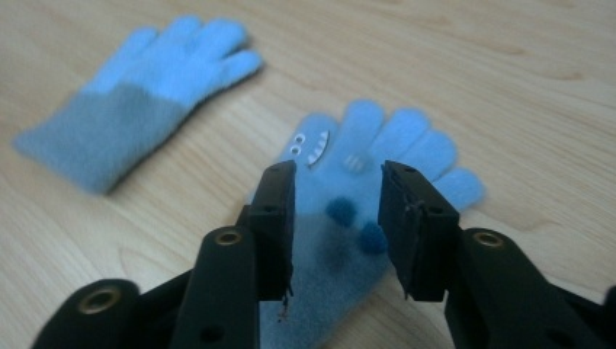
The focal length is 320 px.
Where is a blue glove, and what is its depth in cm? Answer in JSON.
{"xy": [172, 66], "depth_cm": 18.1}
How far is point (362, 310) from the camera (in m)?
0.131
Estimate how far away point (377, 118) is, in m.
0.171
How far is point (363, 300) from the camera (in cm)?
13.3
